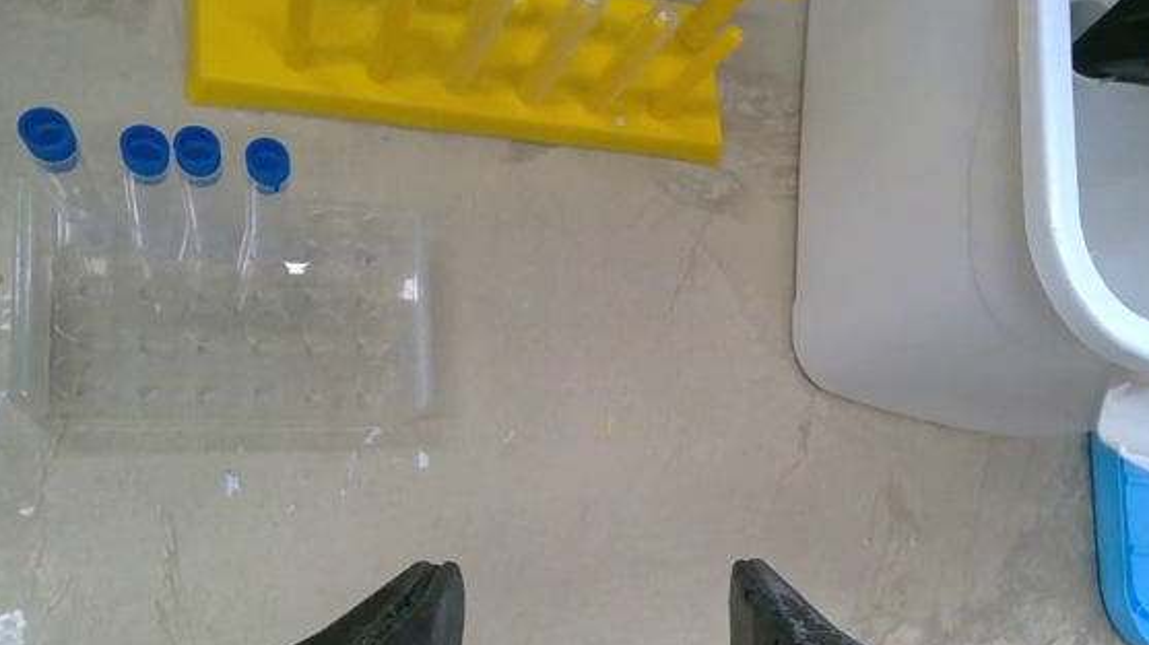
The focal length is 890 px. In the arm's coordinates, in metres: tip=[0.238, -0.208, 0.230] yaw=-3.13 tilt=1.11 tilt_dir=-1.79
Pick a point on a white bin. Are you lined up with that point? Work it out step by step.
White bin: at (1024, 308)
Going straight down, the gripper lands at: (374, 603)
Offset right in the picture ≈ 0.190 m
Offset up in the picture ≈ 0.102 m
Picture right, in the arm's axes = (cos(yaw), sin(yaw)) = (cos(-3.13), sin(-3.13)) = (-1.000, -0.012)
Picture up, in the arm's axes = (-sin(yaw), cos(yaw)) = (0.012, -1.000)
Move = offset right · picture right + offset up · picture up = 0.190 · (-1.000, -0.012) + 0.102 · (0.012, -1.000) = (-0.189, -0.104) m
New position = tip + move = (0.238, -0.208) + (-0.189, -0.104) = (0.049, -0.312) m
Length of the move = √((-0.189)² + (-0.104)²) = 0.216 m
Lined up (within 0.02 m)? 0.216 ≥ 0.02, so no
